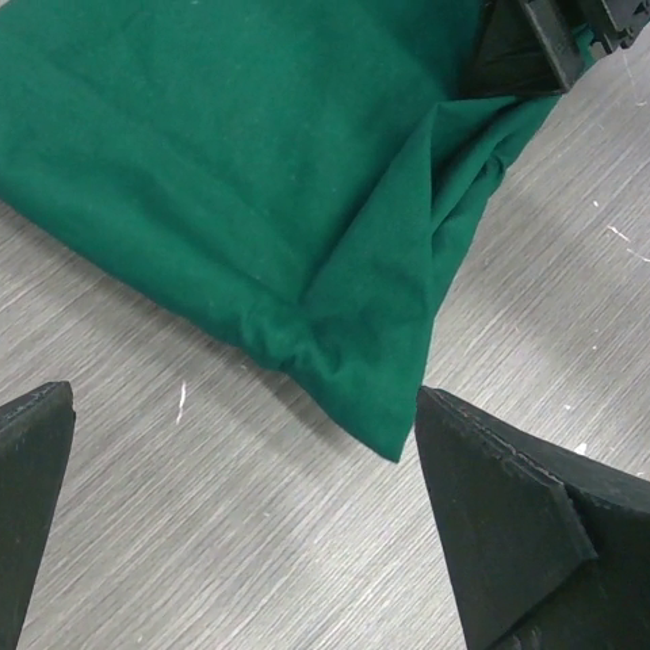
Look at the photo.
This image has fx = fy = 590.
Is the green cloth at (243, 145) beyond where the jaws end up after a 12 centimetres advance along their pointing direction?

Yes

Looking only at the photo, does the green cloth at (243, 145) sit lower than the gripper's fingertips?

No

